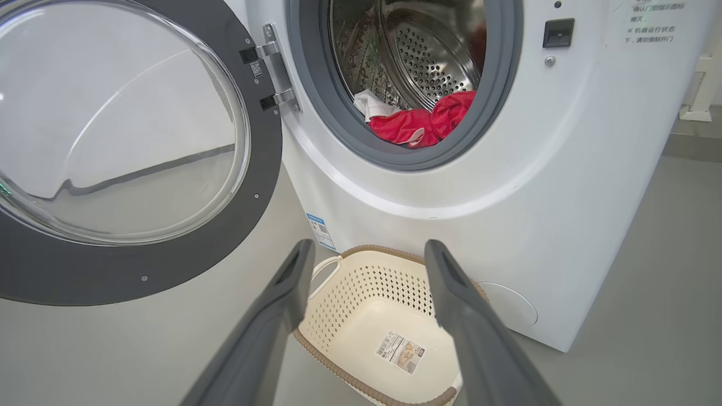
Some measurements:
- lens-to-spot at <653, 154> distance: 22.2 cm
- line length the spot at <333, 58> to the spot at <402, 61>: 30.4 cm
- the spot at <392, 285> observed depth: 58.8 cm
- the spot at <402, 61> depth from viewpoint: 70.7 cm
- the spot at <651, 111> distance to camera: 20.6 cm
- distance camera to the spot at <224, 144>: 46.3 cm
- camera depth of the spot at <116, 329>: 73.5 cm
- the spot at <651, 111> to the spot at <392, 285> dist: 46.8 cm
